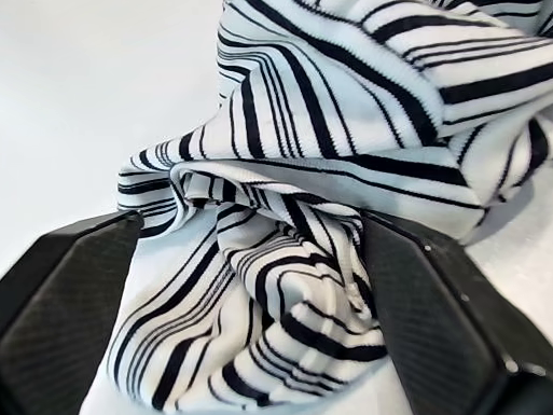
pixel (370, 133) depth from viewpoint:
9.1 cm
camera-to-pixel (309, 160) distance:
9.6 cm
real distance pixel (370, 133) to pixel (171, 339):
8.2 cm
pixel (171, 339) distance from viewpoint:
9.4 cm
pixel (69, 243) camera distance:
6.6 cm
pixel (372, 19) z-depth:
8.3 cm
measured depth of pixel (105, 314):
7.6 cm
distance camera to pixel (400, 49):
8.0 cm
